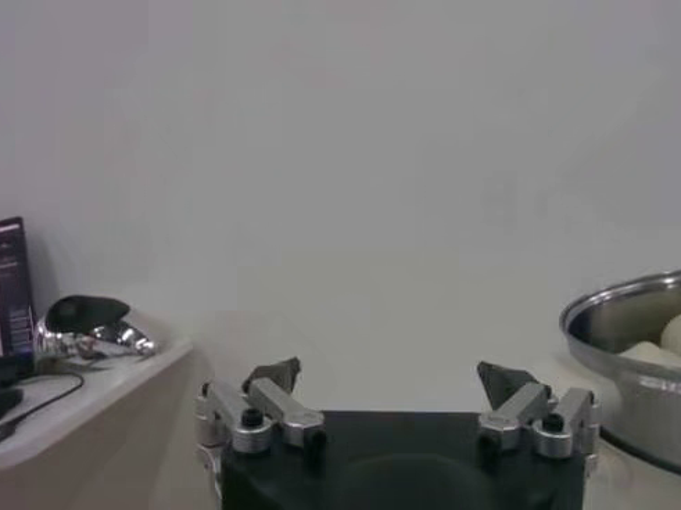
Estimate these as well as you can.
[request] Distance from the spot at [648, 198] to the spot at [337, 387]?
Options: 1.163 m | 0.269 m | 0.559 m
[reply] 0.559 m
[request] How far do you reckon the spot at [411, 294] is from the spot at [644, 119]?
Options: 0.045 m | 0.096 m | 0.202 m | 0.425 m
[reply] 0.425 m
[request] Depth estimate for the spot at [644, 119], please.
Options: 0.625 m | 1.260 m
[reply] 0.625 m
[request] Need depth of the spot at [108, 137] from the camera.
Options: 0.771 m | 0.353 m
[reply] 0.771 m
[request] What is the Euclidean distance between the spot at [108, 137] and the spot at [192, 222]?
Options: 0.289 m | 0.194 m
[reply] 0.194 m
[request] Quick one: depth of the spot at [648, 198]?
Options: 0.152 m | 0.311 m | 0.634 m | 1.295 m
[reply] 0.634 m
